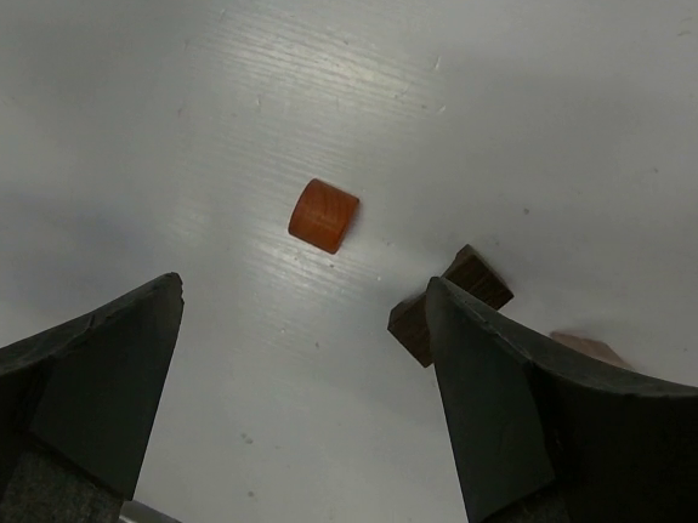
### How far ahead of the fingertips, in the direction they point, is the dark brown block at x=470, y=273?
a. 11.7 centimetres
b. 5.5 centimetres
b

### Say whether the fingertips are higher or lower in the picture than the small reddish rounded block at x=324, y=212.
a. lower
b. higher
a

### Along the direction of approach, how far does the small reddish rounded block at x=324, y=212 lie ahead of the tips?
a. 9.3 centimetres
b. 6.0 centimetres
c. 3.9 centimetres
a

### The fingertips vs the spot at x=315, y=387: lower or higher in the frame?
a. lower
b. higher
b

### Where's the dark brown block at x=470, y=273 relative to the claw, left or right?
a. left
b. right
b

